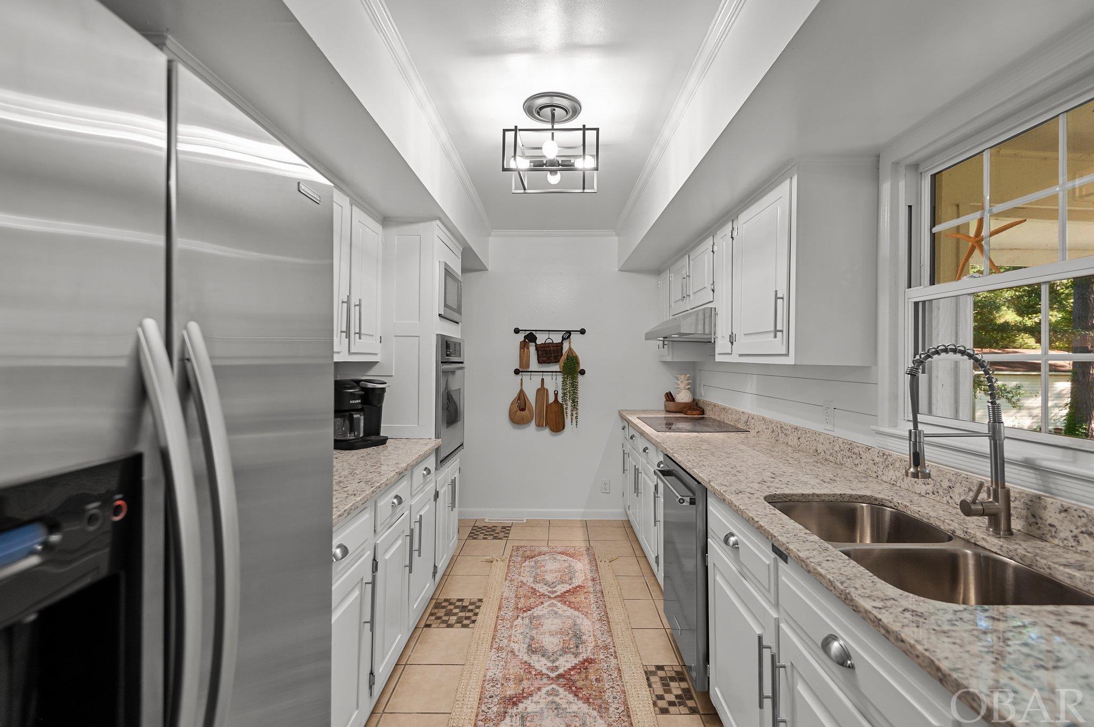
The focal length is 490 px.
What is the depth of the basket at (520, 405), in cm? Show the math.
Edge pixels: (521, 380), (521, 425)
Physical span ≈ 38.1 cm
Span in pixels = 425 - 380 = 45 px
Distance = focal length × physical span / span in pixels = 490 × 38.1 / 45 = 414.9 cm
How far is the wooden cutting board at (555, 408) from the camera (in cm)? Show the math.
Edge pixels: (553, 392), (558, 432)
Physical span ≈ 34.7 cm
Span in pixels = √((558 - 553)² + (432 - 392)²) = 40 px
Distance = focal length × physical span / span in pixels = 490 × 34.7 / 40 = 425.1 cm
